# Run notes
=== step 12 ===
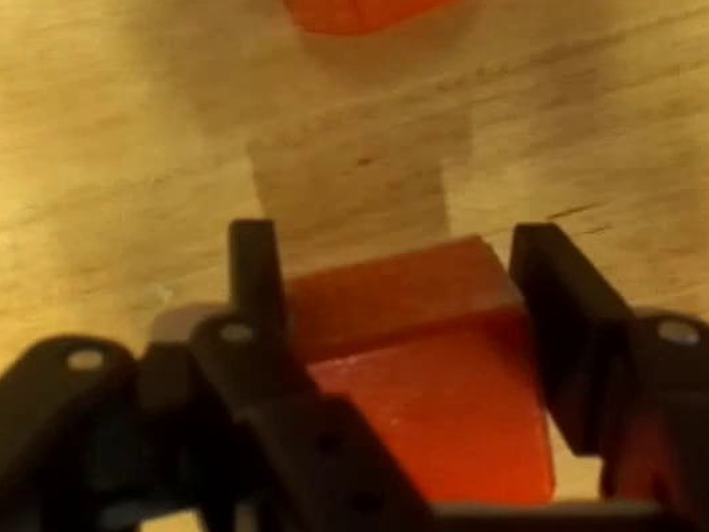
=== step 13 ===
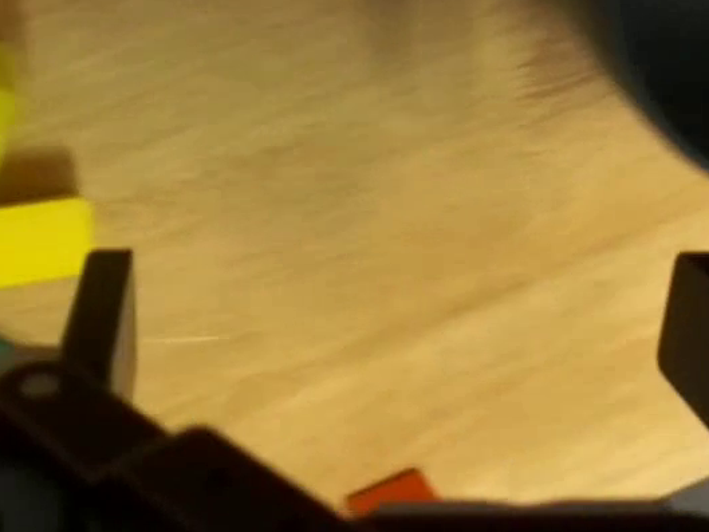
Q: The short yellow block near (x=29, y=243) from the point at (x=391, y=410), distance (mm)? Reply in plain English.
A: A straight line from the short yellow block near (x=29, y=243) to the point at (x=391, y=410) would be 147 mm long.
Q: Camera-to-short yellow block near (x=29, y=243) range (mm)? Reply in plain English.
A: The short yellow block near (x=29, y=243) has a depth from the camera of 216 mm.
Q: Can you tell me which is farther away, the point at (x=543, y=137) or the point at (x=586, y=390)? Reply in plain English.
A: Of the point at (x=543, y=137) and the point at (x=586, y=390), the camera is farther from the point at (x=586, y=390).
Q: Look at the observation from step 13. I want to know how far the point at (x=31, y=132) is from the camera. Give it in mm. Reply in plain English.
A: Looking through the camera, the point at (x=31, y=132) is about 218 mm away.
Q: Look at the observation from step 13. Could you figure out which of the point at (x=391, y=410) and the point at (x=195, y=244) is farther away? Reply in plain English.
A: Looking at the point at (x=391, y=410) and the point at (x=195, y=244), the one further back is the point at (x=391, y=410).
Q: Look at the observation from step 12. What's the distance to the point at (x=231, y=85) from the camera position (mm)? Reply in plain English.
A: Along the camera's viewing axis, the point at (x=231, y=85) is 201 mm out.
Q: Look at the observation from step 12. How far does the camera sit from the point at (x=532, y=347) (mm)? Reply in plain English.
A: Looking through the camera, the point at (x=532, y=347) is about 153 mm away.
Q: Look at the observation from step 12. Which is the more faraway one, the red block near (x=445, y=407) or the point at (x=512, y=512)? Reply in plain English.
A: When the red block near (x=445, y=407) and the point at (x=512, y=512) are compared by camera distance, the farther is the red block near (x=445, y=407).
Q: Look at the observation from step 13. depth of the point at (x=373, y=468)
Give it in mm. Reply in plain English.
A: Seen from the camera, the point at (x=373, y=468) lies at a depth of 337 mm.
